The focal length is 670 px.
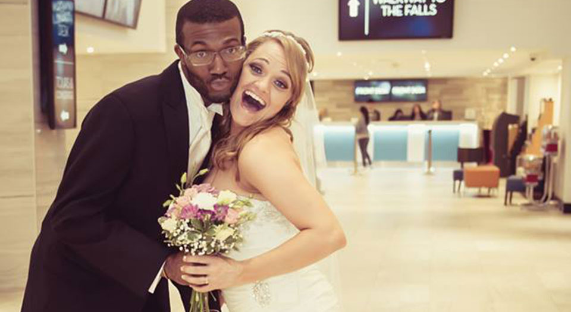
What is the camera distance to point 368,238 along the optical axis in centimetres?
931

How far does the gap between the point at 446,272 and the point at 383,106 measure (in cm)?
1782

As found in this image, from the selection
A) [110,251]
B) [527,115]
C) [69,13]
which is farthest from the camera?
[527,115]

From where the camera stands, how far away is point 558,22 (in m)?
11.0

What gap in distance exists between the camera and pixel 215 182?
2.21 m

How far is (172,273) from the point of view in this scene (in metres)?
1.95

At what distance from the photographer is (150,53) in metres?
10.3

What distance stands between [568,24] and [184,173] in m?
10.6

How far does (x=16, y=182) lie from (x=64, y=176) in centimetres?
464

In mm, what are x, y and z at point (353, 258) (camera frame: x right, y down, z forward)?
(798, 1216, 7938)

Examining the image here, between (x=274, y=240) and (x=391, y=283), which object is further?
(x=391, y=283)

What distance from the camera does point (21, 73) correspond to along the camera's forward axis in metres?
6.05

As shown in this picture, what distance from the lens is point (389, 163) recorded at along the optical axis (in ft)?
70.5

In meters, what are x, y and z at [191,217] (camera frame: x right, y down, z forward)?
(-0.26, 0.17, 1.87)

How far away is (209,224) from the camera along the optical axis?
1.91m

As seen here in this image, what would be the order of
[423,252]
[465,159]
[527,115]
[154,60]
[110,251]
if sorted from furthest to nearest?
[527,115] > [465,159] > [154,60] > [423,252] > [110,251]

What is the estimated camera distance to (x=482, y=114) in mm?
24062

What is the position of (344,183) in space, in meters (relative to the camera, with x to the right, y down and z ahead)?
(1.46, 0.70, 16.75)

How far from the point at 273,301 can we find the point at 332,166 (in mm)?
19416

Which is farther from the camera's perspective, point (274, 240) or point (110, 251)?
point (274, 240)

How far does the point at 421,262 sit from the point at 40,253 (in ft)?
20.6

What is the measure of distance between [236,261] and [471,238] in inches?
310

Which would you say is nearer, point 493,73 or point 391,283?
point 391,283
